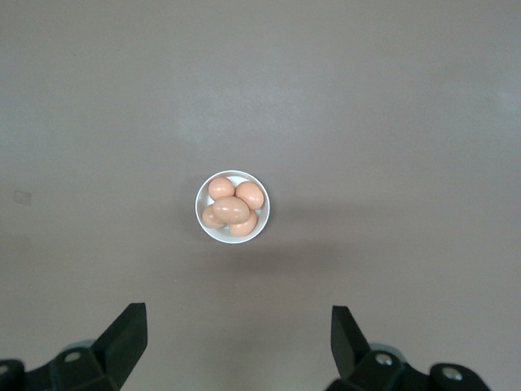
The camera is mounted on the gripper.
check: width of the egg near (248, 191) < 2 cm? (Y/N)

N

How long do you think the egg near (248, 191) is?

I make the egg near (248, 191) about 5.1 cm.

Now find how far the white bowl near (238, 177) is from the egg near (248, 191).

Around 4.1 cm.

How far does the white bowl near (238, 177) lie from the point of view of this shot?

53.1 cm, roughly.

